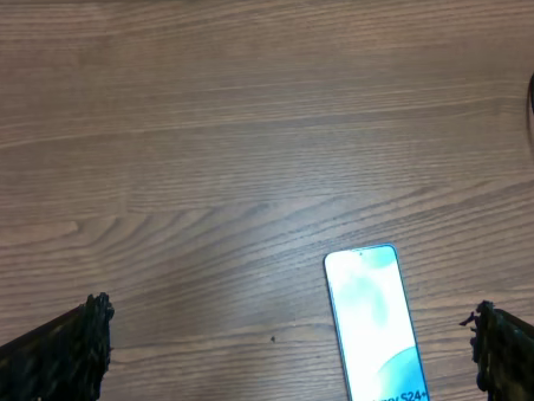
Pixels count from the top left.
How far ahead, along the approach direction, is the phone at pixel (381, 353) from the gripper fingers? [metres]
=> Something like 0.190 m.
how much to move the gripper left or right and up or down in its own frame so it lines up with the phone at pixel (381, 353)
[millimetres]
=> It's 81 mm to the right and 230 mm down in the gripper's frame.
